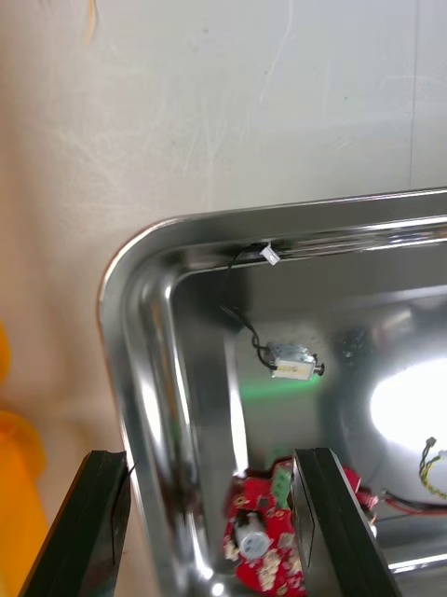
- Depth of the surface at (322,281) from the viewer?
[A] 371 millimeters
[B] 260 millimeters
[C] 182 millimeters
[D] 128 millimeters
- C
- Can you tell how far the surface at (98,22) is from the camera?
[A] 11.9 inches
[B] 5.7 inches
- B
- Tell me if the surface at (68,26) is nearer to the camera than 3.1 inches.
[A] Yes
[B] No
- B
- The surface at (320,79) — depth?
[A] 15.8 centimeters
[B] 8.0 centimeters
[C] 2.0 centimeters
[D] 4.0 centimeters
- A
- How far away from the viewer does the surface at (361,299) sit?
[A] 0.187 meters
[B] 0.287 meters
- A
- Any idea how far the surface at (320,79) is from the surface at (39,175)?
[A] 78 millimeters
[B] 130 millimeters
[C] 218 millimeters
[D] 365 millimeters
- B
